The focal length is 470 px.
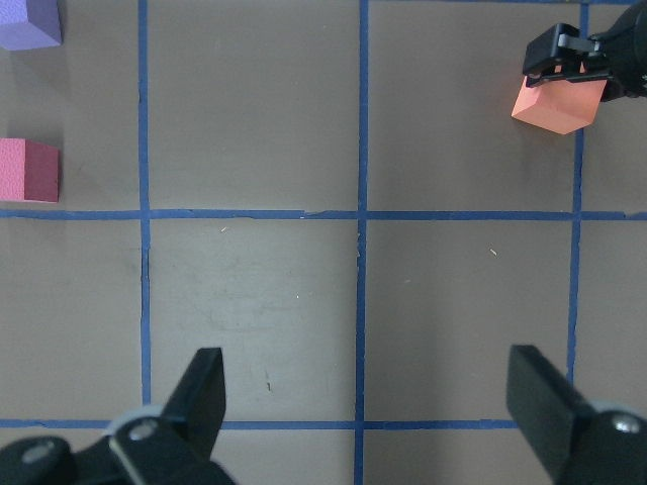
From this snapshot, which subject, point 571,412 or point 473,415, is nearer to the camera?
point 571,412

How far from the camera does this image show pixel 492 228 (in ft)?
1.73

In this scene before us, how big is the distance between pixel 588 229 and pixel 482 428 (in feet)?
0.84

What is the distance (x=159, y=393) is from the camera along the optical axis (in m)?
0.53

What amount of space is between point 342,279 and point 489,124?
9.32 inches

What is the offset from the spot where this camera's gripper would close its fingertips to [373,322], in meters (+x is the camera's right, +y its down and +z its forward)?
(0.035, 0.054, 0.373)

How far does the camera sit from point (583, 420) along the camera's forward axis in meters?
0.11

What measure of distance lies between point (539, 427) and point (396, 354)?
1.384ft

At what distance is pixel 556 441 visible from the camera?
11.1cm

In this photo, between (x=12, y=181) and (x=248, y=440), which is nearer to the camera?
(x=12, y=181)

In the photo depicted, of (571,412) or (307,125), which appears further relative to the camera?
(307,125)

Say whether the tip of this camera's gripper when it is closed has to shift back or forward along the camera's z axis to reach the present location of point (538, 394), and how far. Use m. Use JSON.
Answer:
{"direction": "back", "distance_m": 0.038}

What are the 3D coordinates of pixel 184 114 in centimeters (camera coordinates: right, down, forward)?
(-16.1, -13.8, 51.7)

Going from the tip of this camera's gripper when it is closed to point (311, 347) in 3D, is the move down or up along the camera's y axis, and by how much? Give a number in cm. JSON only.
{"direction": "down", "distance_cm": 8.1}

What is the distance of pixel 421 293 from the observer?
1.743ft

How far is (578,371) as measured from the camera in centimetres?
53.9

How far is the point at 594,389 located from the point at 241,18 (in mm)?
575

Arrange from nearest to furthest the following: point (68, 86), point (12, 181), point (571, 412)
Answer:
point (571, 412) < point (12, 181) < point (68, 86)

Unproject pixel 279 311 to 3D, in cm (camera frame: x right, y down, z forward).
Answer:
(-5.9, 7.9, 53.0)

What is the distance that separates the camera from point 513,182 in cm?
52.6

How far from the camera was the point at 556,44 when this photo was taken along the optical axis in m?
0.38

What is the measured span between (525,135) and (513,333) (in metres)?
0.22

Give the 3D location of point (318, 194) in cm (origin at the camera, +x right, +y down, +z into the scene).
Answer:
(-1.4, -5.2, 52.4)

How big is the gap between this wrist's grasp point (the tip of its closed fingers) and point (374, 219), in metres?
0.37

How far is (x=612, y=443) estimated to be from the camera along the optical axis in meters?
0.09

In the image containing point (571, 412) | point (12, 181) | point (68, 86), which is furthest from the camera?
point (68, 86)

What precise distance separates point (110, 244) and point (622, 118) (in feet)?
1.92
